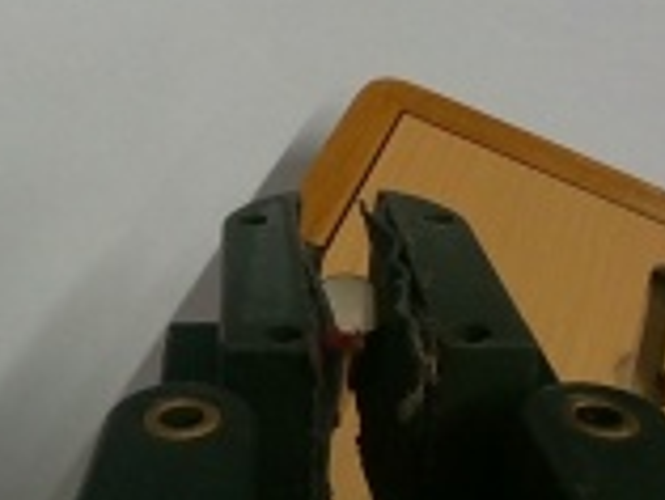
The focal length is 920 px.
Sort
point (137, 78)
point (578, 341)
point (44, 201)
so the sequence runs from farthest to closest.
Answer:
point (137, 78) → point (44, 201) → point (578, 341)

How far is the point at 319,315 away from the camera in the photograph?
87 millimetres

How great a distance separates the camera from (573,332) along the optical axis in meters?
0.143

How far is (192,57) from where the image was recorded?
0.632 feet

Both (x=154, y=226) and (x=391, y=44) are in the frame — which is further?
(x=391, y=44)

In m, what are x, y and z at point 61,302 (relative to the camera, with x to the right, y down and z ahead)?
(-0.046, 0.009, 0.151)

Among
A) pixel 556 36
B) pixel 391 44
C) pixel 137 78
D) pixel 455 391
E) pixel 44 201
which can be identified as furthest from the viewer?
pixel 556 36

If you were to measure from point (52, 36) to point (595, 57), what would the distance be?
135 mm

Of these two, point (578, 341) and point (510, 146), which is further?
point (510, 146)

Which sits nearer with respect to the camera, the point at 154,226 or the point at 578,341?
the point at 578,341

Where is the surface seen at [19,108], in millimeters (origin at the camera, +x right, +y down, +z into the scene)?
(-60, -27, 170)

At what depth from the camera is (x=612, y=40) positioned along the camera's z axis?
246 millimetres

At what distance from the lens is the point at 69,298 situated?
152 mm

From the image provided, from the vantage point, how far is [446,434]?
76mm

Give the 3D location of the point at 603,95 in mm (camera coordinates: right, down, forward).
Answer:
(66, -38, 232)

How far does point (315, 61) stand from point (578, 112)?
0.216ft

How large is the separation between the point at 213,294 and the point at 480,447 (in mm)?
93

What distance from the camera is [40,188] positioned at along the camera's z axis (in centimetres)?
16.2

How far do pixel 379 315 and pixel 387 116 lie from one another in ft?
0.288

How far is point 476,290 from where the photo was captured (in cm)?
8.4

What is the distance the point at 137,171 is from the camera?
0.172 metres
